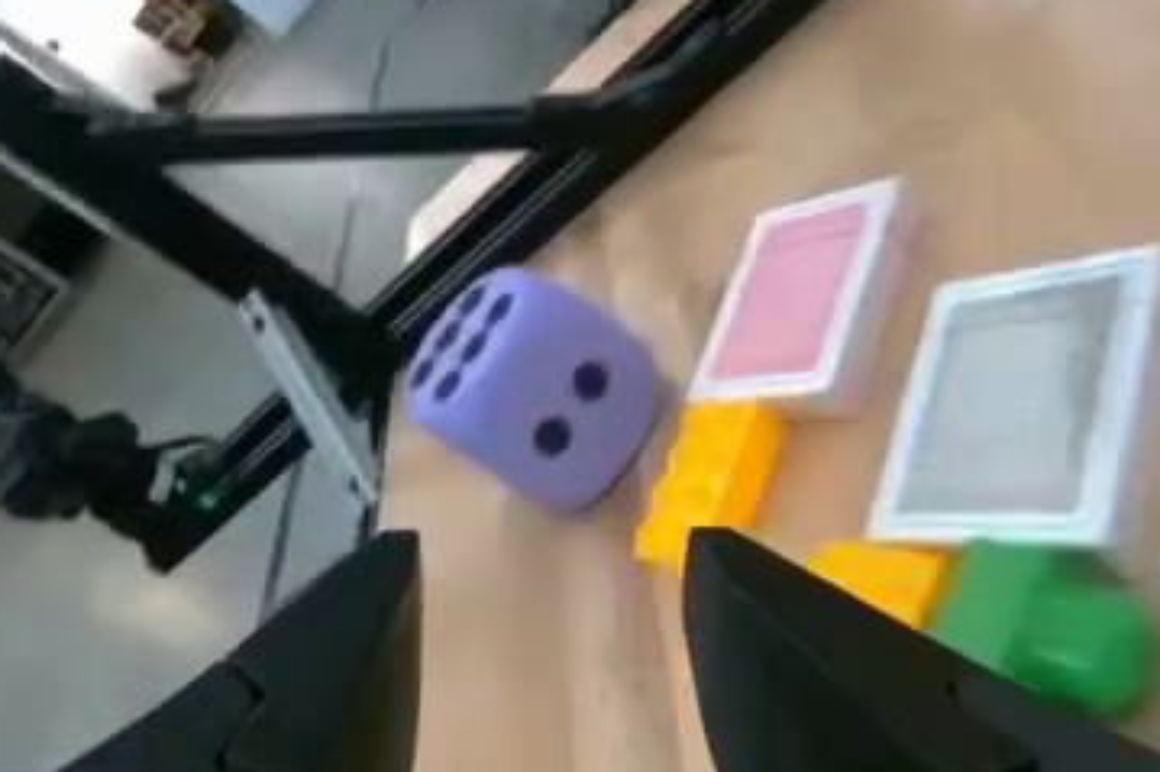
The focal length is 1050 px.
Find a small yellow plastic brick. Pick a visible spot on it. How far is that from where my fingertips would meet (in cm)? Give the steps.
Where the fingertips would meet: at (550, 570), depth ~ 10.9 cm
Small yellow plastic brick: at (728, 434), depth ~ 37.0 cm
Forward = object depth - fingertip depth = 37.0 - 10.9 = 26.1 cm
Right of the fingertips ~ 8.8 cm
Down from the fingertips ~ -0.3 cm
Straight-line distance = sqrt(forward**2 + right**2 + down**2) = sqrt(26.1**2 + 8.8**2 + (-0.3)**2) = 27.5 cm
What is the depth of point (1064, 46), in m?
0.374
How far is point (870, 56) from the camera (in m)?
0.466
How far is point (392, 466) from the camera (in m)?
0.614
